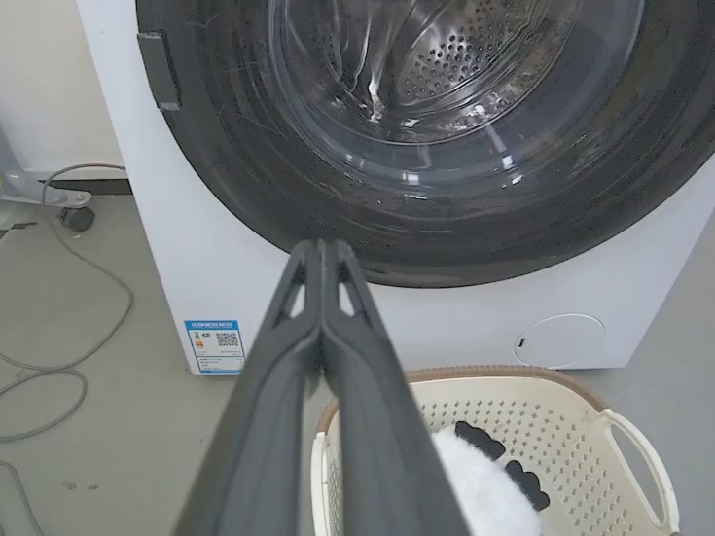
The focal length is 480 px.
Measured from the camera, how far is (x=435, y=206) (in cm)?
47.7

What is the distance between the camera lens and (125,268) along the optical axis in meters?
0.900

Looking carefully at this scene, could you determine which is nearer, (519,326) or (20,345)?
(519,326)

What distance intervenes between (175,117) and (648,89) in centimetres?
39.8

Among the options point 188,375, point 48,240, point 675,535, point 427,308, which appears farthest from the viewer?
point 48,240

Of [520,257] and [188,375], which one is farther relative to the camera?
[188,375]

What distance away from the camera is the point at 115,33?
0.369 m

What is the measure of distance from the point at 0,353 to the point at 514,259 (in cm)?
79.9

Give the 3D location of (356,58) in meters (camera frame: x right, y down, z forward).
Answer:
(-0.001, -0.200, 0.443)

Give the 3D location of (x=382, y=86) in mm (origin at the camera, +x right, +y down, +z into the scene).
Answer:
(25, -180, 463)

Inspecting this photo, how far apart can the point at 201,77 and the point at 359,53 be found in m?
0.153

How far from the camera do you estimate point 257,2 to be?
0.366m

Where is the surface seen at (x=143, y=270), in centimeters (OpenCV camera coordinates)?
(-40.8, 0.7, 89.3)

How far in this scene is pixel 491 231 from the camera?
0.477 meters

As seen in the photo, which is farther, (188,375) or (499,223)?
(188,375)

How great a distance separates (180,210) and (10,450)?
44.0 cm

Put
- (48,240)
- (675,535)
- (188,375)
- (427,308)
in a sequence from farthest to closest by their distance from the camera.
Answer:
(48,240)
(188,375)
(427,308)
(675,535)

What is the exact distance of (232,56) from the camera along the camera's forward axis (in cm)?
37.4

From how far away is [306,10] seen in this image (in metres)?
0.399

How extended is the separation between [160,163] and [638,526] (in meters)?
0.555

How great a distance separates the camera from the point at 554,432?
56.0cm

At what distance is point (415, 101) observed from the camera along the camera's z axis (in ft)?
1.548

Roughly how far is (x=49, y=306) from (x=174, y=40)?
26.56 inches
